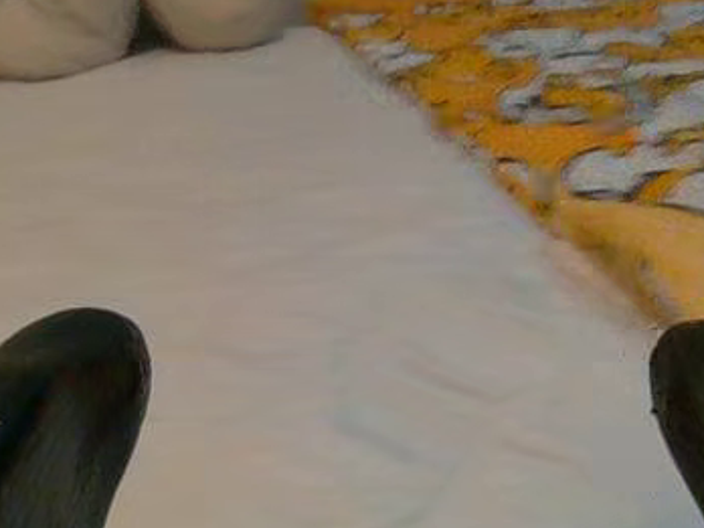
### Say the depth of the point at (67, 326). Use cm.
around 9.5 cm

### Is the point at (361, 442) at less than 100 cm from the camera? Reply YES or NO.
YES

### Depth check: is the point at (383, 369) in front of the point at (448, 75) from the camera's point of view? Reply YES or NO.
YES

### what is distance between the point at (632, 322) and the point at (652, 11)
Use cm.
around 88.2 cm

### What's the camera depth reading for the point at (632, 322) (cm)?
around 52.2 cm

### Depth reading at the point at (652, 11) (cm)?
around 124.9 cm

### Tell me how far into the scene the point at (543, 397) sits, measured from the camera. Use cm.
around 46.1 cm

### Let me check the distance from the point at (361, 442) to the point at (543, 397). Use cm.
around 10.6 cm

